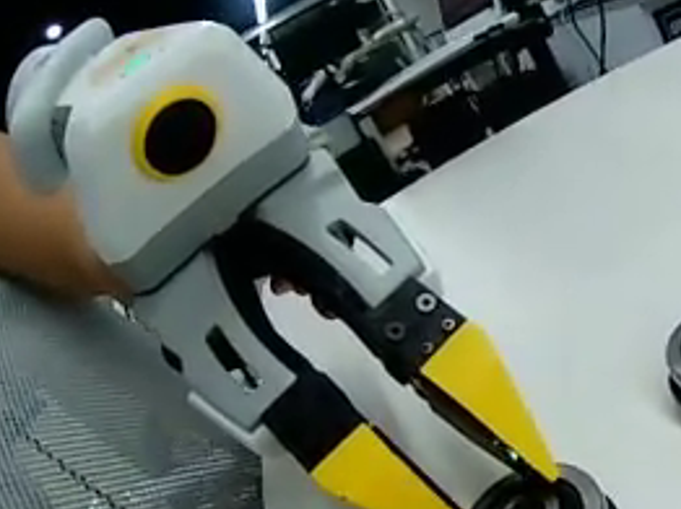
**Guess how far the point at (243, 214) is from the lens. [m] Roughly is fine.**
0.18 metres

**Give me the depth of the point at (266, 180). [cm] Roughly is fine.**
18 centimetres

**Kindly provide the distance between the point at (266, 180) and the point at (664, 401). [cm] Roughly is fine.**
15 centimetres

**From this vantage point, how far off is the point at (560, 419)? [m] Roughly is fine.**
0.17 metres

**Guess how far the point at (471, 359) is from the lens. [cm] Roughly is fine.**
14 centimetres

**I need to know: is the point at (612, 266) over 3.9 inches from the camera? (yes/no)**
yes

